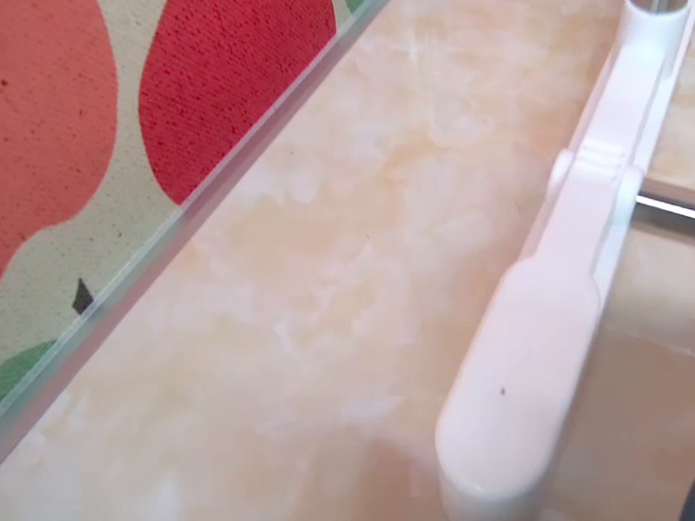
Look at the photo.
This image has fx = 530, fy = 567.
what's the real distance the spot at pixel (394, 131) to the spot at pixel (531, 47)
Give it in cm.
approx. 9.8 centimetres
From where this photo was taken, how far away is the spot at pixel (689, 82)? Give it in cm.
approx. 25.2 centimetres
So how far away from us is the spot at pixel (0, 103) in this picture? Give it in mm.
approx. 249 millimetres
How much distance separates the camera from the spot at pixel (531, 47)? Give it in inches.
approx. 11.6 inches
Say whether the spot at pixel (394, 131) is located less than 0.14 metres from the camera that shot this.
no
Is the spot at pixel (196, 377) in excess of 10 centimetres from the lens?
yes
